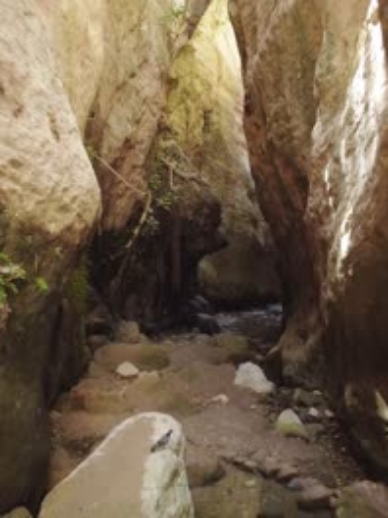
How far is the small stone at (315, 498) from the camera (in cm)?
463.5
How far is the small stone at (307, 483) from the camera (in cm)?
493.8
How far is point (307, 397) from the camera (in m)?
6.887
